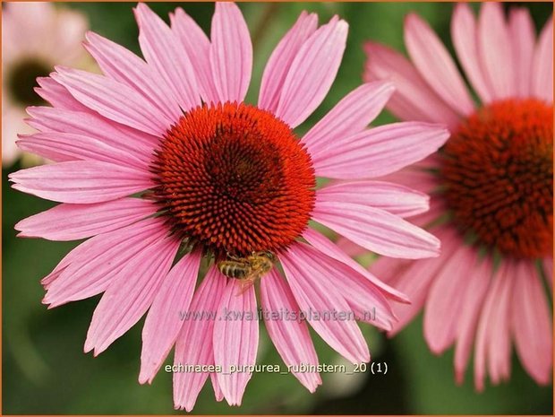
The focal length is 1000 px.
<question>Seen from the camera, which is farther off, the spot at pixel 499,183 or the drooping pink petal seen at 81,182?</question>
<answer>The spot at pixel 499,183.</answer>
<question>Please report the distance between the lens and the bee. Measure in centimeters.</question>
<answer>About 22.5 cm.</answer>
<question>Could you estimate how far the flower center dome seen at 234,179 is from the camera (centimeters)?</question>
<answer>About 23.1 cm.</answer>
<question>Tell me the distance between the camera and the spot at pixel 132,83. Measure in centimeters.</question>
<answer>About 23.3 cm.</answer>
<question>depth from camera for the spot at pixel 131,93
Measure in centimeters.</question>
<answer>About 22.9 cm.</answer>
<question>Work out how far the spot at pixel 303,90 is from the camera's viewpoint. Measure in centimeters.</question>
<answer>About 24.7 cm.</answer>
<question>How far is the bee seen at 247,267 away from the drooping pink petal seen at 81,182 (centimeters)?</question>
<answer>About 4.1 cm.</answer>
